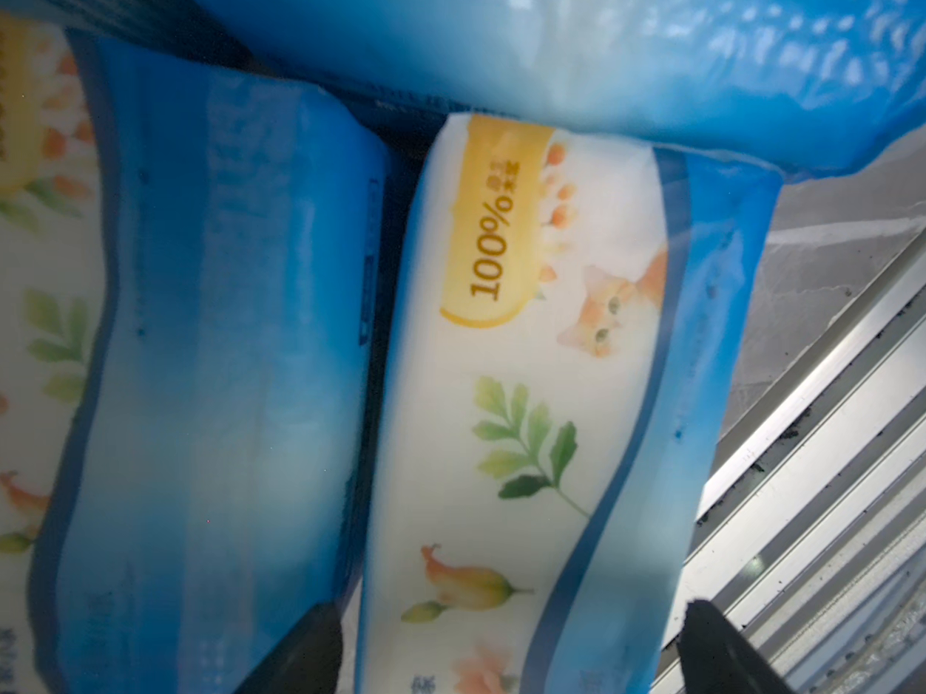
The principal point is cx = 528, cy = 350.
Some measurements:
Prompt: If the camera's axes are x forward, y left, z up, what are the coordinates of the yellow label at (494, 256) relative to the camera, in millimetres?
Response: (86, 4, 15)

